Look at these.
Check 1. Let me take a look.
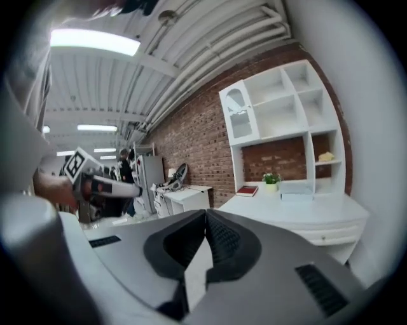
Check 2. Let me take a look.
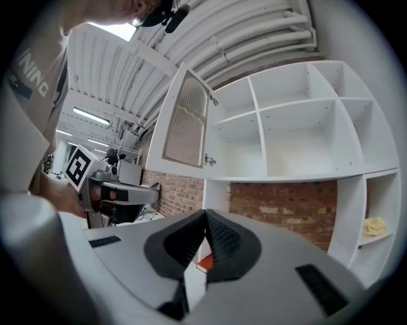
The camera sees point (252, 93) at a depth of 1.4 feet.
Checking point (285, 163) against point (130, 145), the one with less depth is point (285, 163).
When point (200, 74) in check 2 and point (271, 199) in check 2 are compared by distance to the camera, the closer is point (271, 199) in check 2.
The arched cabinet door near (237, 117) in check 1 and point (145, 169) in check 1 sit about 7.5 feet from each other.
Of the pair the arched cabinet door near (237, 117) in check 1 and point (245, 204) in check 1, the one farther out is the arched cabinet door near (237, 117) in check 1.
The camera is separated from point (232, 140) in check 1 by 3.0 feet.
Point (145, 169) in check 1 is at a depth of 7.1 feet.
